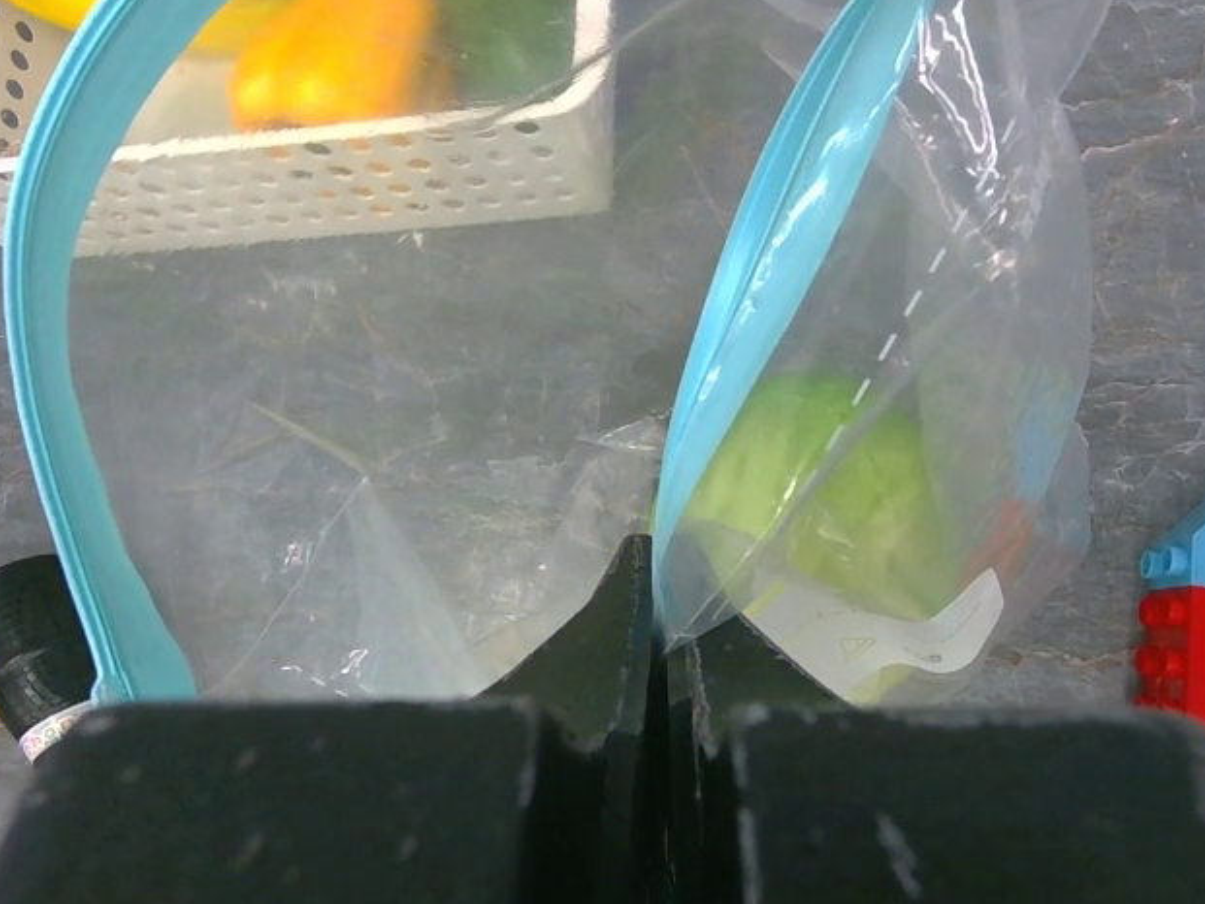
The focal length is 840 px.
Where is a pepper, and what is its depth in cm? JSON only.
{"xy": [334, 66], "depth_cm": 29.6}
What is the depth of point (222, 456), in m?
0.342
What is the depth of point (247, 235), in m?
0.357
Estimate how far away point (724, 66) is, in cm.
34.9
